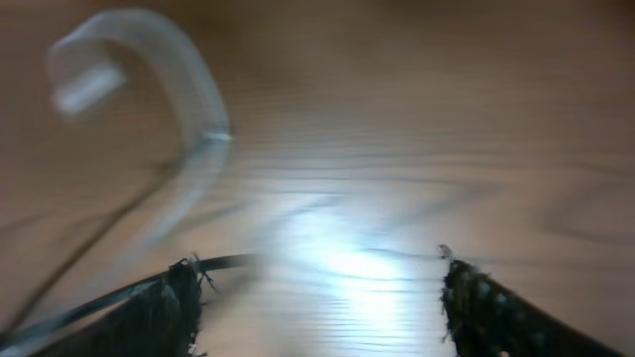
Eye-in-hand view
Which of the point at (38, 65) and the point at (480, 320) is at the greater distance from the camera?
the point at (38, 65)

Is the point at (141, 157) at less than 700 mm from the camera?
yes

How far does the point at (260, 233) lie from the point of view of this shot? Roughly is fine.
288 mm

I'm wondering how far the point at (38, 65) is from the point at (260, 233). Roughly is fine.
250 mm

Estimate how far from the lens the point at (220, 102) is. Roughly is fine.
266 mm

How far is the point at (220, 102) away from the point at (141, 157)? Roughly is fine.
93 mm

distance from camera to the point at (244, 61)? Roughly is fine.
255 mm

